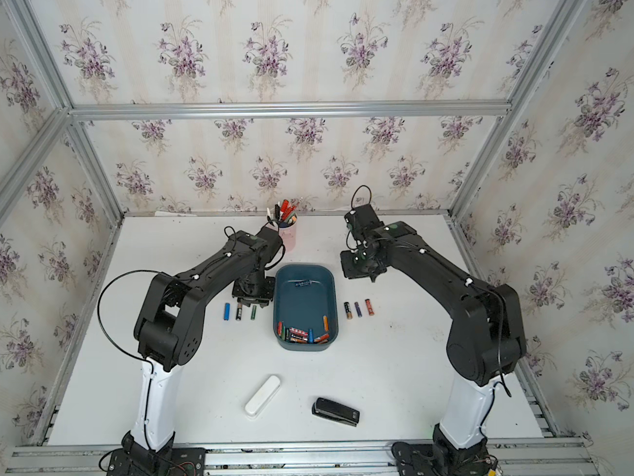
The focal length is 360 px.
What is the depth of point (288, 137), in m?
1.063
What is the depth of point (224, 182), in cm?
117.1
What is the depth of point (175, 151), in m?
1.093
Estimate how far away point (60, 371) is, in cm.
93.1
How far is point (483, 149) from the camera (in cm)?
107.8
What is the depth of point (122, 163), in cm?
111.3
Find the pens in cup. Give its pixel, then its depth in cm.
(284, 215), 108.6 cm
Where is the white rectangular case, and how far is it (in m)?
(255, 405), 0.796 m
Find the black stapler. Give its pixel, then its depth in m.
(322, 407), 0.791 m
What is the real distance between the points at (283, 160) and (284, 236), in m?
0.252
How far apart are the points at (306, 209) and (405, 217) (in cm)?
34.4
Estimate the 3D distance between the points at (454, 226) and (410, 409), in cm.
70.8
